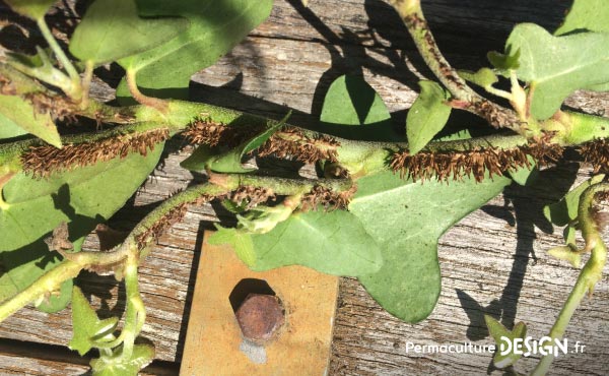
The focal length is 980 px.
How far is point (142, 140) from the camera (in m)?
0.248
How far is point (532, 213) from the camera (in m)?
0.266
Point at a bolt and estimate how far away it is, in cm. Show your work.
Location: (260, 317)
Endpoints: (251, 340), (269, 295)
Size in the image = sqrt((269 - 251)^2 + (340 - 295)^2) = 48 px
Real size: about 1.3 cm
Distance from the camera = focal length * real size / size in the image = 980 * 1.3 / 48 = 26.5 cm
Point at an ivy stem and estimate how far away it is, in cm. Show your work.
Location: (132, 305)
Endpoints: (128, 359), (134, 247)
Size in the image = sqrt((134 - 128)^2 + (359 - 247)^2) = 112 px
Real size: about 2.8 cm
Distance from the camera = focal length * real size / size in the image = 980 * 2.8 / 112 = 24.5 cm
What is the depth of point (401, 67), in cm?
26.4
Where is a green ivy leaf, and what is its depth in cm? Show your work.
Location: (317, 251)
Endpoints: (209, 241), (380, 249)
Size in the image = sqrt((380 - 209)^2 + (249 - 241)^2) = 171 px
Real size: about 4.4 cm
Distance from the camera = focal length * real size / size in the image = 980 * 4.4 / 171 = 25.2 cm
